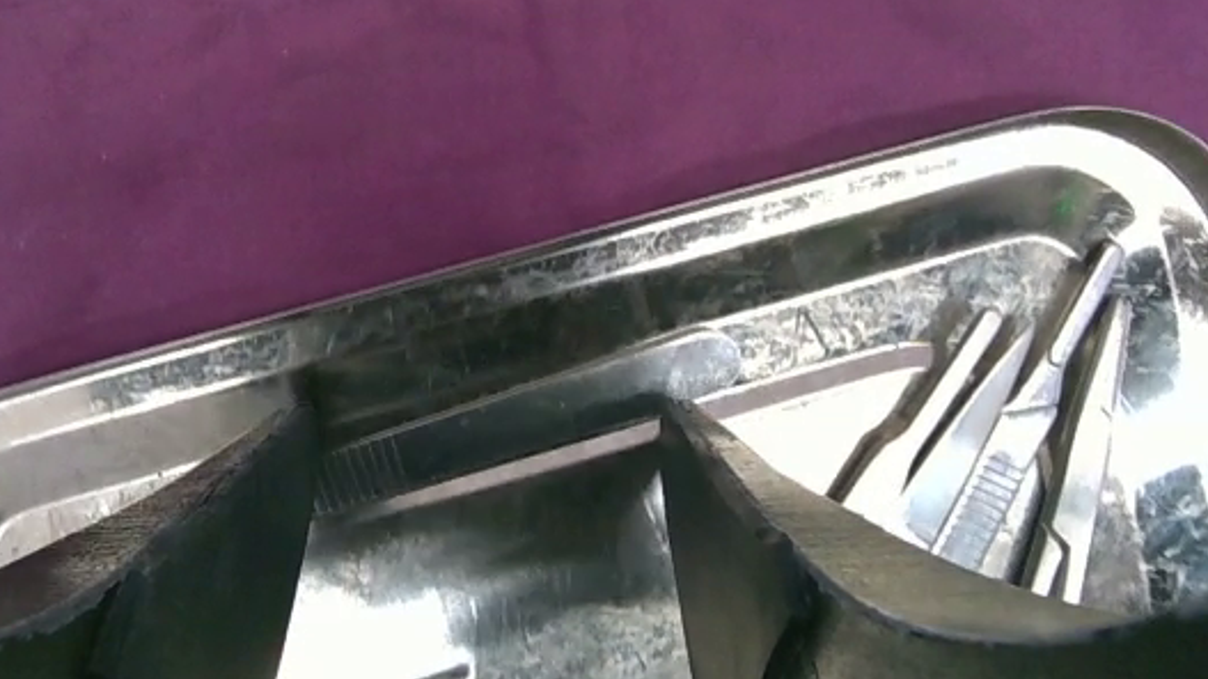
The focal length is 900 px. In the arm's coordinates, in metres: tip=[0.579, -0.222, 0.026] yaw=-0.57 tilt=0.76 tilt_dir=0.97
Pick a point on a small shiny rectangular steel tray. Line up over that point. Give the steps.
Small shiny rectangular steel tray: pixel (487, 645)
Going straight down, the gripper lands at: (490, 411)
Gap right in the picture ≈ 0.000 m
Gap up in the picture ≈ -0.040 m
Picture right, in the arm's axes = (cos(yaw), sin(yaw)) = (cos(-0.57), sin(-0.57)) = (0.842, -0.540)
Picture up, in the arm's axes = (-sin(yaw), cos(yaw)) = (0.540, 0.842)
Move = gap right × picture right + gap up × picture up = 0.000 × (0.842, -0.540) + (-0.040) × (0.540, 0.842) = (-0.022, -0.034) m
Goal = tip + move = (0.579, -0.222) + (-0.022, -0.034) = (0.557, -0.256) m
Distance to move = √((-0.022)² + (-0.034)²) = 0.040 m
Already lined up (within 0.02 m)? 0.040 ≥ 0.02, so no
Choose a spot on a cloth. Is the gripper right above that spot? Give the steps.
Cloth: pixel (104, 136)
Going straight down, the gripper lands at: (490, 411)
Gap right in the picture ≈ -0.062 m
Gap up in the picture ≈ 0.045 m
Picture right, in the arm's axes = (cos(yaw), sin(yaw)) = (cos(-0.57), sin(-0.57)) = (0.842, -0.540)
Picture up, in the arm's axes = (-sin(yaw), cos(yaw)) = (0.540, 0.842)
Move = gap right × picture right + gap up × picture up = -0.062 × (0.842, -0.540) + 0.045 × (0.540, 0.842) = (-0.028, 0.071) m
Goal = tip + move = (0.579, -0.222) + (-0.028, 0.071) = (0.551, -0.151) m
Distance to move = √((-0.028)² + 0.071²) = 0.076 m
Lined up (within 0.02 m)? 0.076 ≥ 0.02, so no
